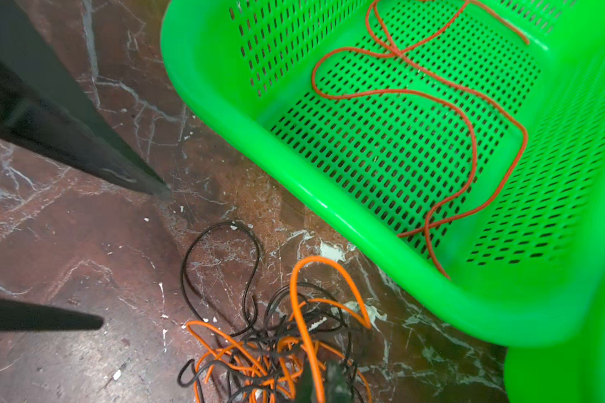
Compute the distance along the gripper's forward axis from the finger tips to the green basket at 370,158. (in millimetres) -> 172
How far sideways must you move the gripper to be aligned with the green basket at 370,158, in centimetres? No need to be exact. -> right 5
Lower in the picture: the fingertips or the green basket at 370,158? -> the fingertips
